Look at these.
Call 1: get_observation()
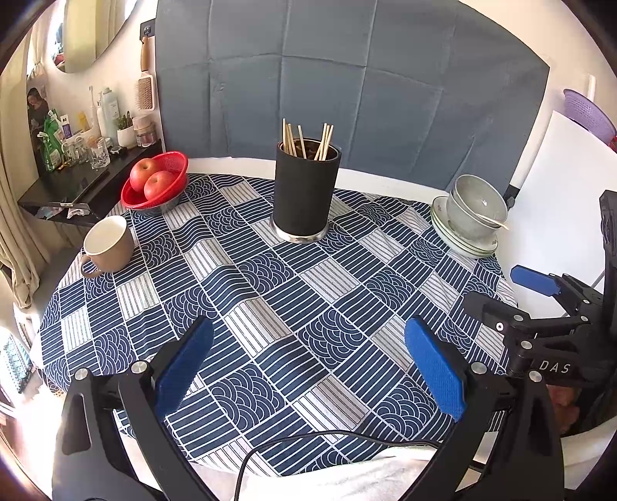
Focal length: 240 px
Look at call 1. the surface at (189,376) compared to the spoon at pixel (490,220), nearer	the surface at (189,376)
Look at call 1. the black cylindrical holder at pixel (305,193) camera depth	37.5 cm
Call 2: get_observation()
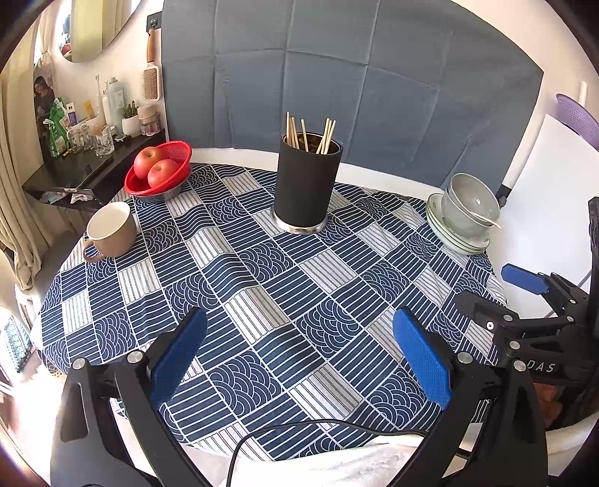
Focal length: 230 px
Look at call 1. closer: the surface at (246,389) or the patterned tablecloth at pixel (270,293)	the surface at (246,389)
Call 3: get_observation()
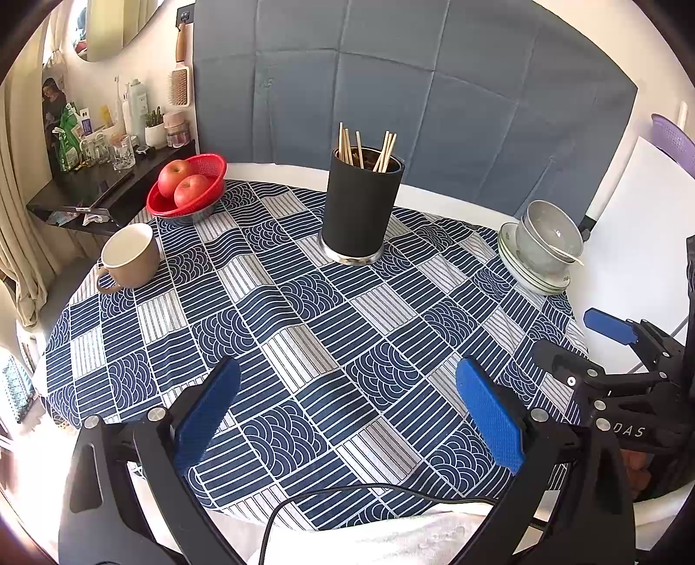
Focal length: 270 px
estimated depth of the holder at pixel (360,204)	36.1 cm
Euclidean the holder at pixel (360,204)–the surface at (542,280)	38.0 cm
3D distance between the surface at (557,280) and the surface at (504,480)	40.4 cm
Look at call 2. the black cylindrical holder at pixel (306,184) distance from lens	37.1 cm
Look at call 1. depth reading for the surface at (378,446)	21.2 cm
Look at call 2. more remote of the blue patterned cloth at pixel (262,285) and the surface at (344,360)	the blue patterned cloth at pixel (262,285)
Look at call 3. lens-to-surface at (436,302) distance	41.2 cm
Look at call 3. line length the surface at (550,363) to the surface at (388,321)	25.7 cm
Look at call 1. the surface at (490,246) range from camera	44.1 cm
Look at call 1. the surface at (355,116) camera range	54.3 cm
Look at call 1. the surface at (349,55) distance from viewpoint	42.3 cm
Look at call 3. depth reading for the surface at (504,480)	22.6 cm
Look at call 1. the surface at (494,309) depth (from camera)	11.4 cm
